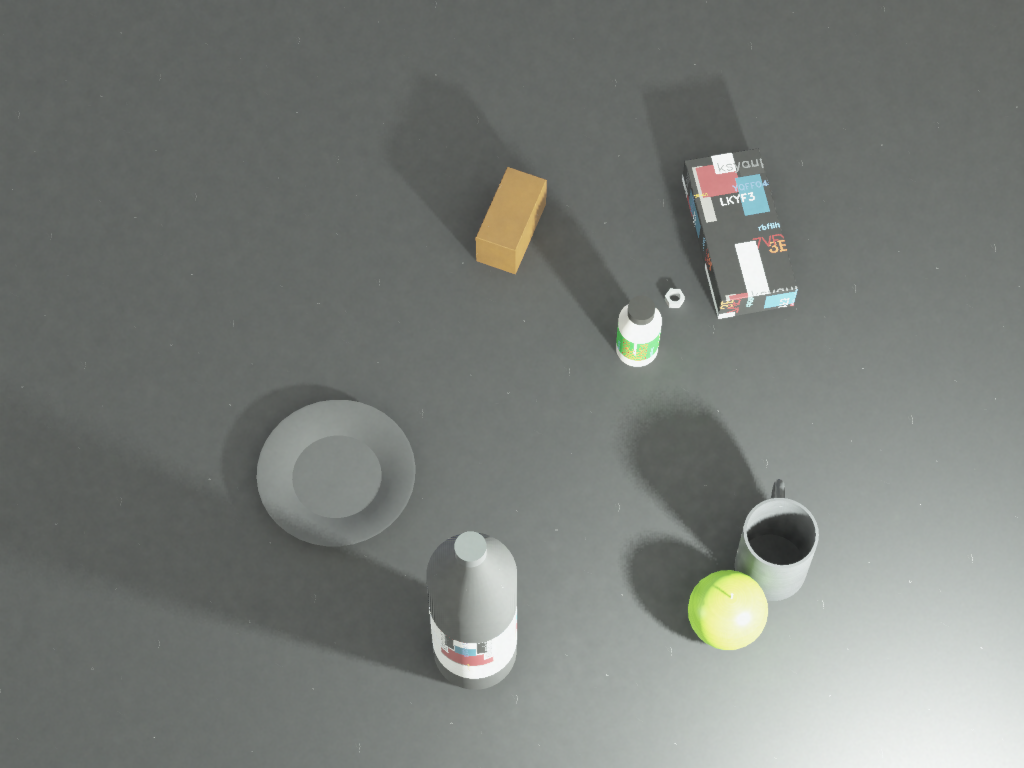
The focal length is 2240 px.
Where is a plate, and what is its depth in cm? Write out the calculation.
Location: (336, 473)
Opposite edges: (257, 473), (414, 473)
Size in the image = 414 - 257 = 157 px
Actual size ≈ 17.1 cm
Depth = focal length · actual size / size in the image = 2240 · 17.1 / 157 = 244.0 cm
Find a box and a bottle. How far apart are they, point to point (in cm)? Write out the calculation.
Box: at (511, 220), depth ≈ 252.0 cm
Bottle: at (473, 609), depth ≈ 213.3 cm
Offset in the image plane ≈ 40.1 cm
Depth offset = 252.0 - 213.3 = 38.7 cm
Total distance = √(offset in the image plane² + depth offset²) = √(40.1² + 38.7²) = 55.7 cm
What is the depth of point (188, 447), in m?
2.47
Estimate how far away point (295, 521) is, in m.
2.42
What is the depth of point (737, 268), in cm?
251.0
